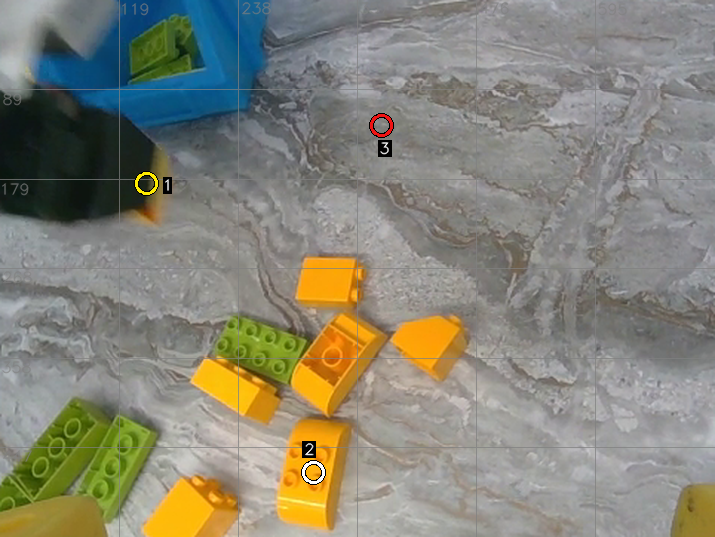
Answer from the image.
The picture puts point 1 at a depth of 0.333 m.
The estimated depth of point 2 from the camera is 0.332 m.
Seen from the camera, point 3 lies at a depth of 0.455 m.
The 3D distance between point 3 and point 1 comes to 0.195 m.
